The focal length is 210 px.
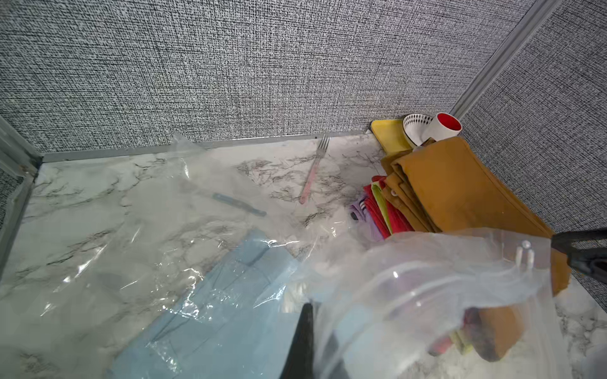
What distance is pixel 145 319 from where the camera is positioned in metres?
0.31

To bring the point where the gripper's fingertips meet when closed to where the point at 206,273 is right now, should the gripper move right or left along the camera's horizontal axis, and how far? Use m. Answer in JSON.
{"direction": "left", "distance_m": 0.174}

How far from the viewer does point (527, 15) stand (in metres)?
0.58

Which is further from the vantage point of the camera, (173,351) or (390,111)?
(390,111)

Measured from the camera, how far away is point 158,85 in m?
0.42

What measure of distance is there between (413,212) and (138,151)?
0.56 meters

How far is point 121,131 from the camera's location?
448 millimetres

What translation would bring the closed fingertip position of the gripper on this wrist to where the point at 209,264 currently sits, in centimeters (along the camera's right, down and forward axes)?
(-17.4, 6.5, 27.0)

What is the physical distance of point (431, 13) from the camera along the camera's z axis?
498 millimetres

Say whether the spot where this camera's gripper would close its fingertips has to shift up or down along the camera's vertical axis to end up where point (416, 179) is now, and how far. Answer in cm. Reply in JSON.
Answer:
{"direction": "up", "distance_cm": 6.9}

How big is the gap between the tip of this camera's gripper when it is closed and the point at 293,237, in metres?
0.33

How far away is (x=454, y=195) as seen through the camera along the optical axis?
34.6 cm

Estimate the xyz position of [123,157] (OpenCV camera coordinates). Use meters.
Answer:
(-0.386, -0.070, 0.439)

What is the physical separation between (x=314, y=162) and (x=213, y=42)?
31.3 cm

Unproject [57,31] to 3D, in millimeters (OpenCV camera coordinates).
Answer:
(-386, -232, 324)

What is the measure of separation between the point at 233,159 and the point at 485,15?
2.394ft

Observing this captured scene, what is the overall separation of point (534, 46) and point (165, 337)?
104.2cm

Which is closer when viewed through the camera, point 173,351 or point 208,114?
point 173,351

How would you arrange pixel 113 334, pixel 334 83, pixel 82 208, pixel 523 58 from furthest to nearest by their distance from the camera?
1. pixel 523 58
2. pixel 334 83
3. pixel 82 208
4. pixel 113 334

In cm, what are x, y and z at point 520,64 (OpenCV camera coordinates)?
(60.9, -35.0, 61.1)

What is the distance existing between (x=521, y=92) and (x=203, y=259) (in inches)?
36.41

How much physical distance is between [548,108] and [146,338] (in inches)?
39.53

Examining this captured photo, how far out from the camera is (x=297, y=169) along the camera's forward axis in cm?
52.5

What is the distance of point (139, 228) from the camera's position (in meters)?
0.37

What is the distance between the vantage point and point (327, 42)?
0.47m

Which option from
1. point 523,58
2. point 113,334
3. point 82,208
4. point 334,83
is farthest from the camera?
point 523,58

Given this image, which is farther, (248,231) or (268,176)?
(268,176)
